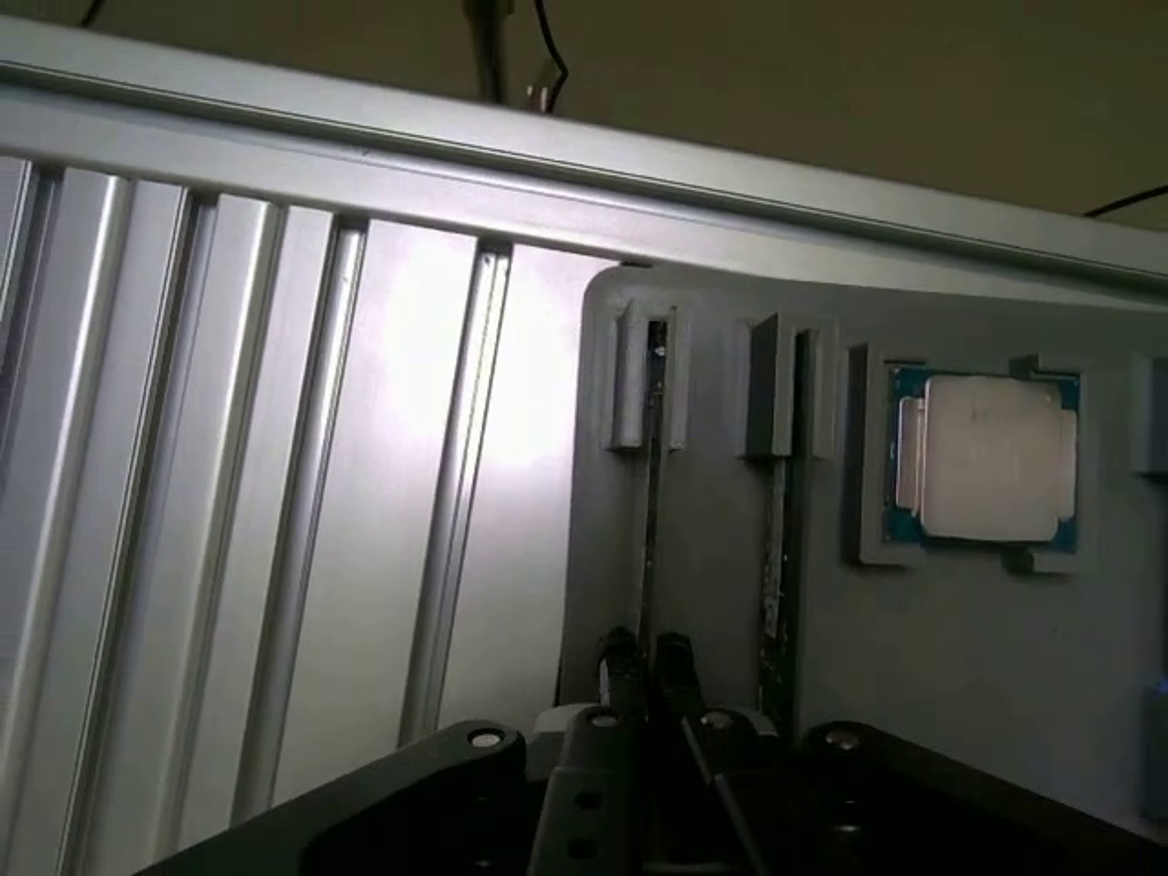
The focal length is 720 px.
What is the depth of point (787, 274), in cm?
20.1
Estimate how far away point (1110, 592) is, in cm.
19.7
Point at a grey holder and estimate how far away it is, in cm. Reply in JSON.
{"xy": [712, 365], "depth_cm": 19.0}
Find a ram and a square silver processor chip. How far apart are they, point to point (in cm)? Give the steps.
Ram: pixel (654, 530), depth ≈ 18.6 cm
Square silver processor chip: pixel (982, 455), depth ≈ 18.3 cm
Gap in the image plane ≈ 8.6 cm
Depth gap = 18.6 − 18.3 = 0.3 cm
Straight-line distance = √(gap in the image plane² + depth gap²) = √(8.6² + 0.3²) = 8.6 cm
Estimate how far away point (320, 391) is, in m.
0.19
